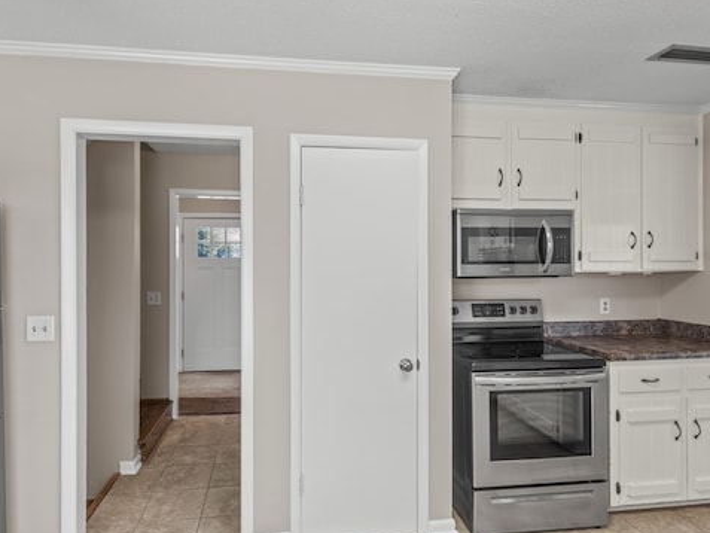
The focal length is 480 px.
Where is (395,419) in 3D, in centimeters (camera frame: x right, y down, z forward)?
(21, 80, 255)

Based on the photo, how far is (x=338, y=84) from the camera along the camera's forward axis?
8.10 feet

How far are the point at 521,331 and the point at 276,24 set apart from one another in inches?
93.1

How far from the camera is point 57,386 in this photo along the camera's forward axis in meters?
2.23

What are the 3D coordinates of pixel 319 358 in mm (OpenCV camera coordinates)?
(-186, 469, 2480)

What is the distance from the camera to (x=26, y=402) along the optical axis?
220cm

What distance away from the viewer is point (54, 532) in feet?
7.28

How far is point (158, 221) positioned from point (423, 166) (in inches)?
119

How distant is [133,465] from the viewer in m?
3.25

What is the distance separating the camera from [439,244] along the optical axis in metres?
2.59

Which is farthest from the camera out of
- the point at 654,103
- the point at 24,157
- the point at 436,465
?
the point at 654,103

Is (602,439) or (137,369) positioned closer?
(602,439)

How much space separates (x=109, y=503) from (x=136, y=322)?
1.13m

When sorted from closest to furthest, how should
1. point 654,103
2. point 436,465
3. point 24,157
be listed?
point 24,157 → point 436,465 → point 654,103

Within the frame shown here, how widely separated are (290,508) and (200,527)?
585mm

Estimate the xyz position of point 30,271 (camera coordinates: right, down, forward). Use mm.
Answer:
(-1533, 24, 2205)

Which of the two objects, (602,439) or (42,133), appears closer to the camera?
(42,133)

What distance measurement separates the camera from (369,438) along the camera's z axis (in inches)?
99.4

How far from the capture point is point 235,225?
6.00 metres

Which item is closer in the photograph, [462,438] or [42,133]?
[42,133]

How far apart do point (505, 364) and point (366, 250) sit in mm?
946

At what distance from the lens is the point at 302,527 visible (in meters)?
2.45

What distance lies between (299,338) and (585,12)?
6.22 ft
